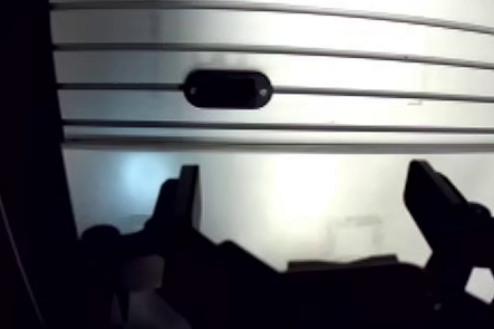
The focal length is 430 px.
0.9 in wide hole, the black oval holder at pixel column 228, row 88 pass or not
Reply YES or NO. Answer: NO
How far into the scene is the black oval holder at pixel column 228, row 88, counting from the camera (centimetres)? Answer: 49.7 cm
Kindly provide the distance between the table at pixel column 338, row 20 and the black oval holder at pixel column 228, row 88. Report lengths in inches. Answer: 6.0 in
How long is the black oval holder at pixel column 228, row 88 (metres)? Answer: 0.110 m
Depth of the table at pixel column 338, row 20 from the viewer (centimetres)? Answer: 47.8 cm
